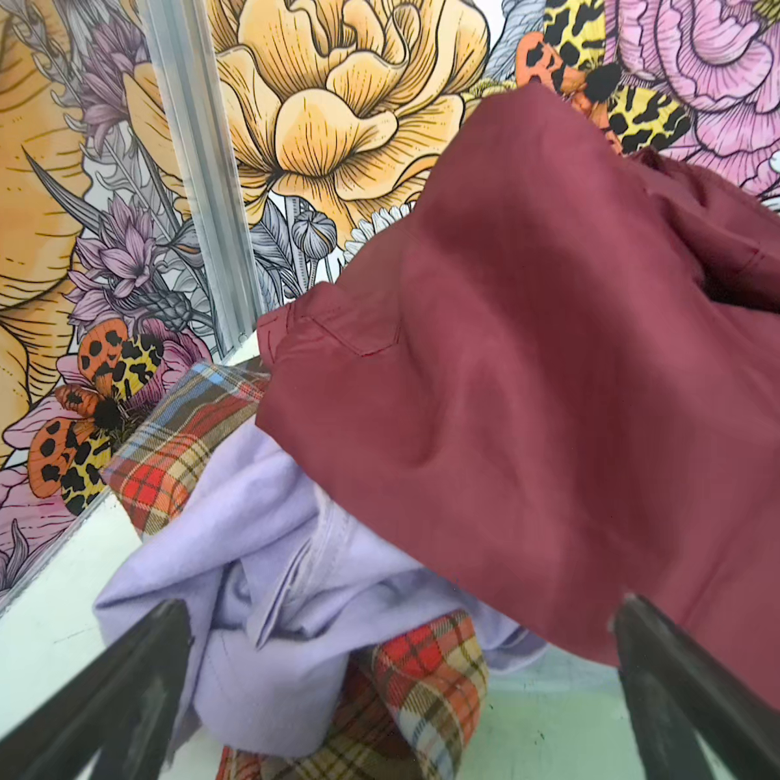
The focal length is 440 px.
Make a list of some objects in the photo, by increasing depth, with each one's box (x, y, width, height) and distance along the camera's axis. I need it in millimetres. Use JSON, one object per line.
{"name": "red plaid cloth", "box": [105, 364, 383, 416], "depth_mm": 126}
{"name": "lavender cloth", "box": [95, 419, 450, 338], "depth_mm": 147}

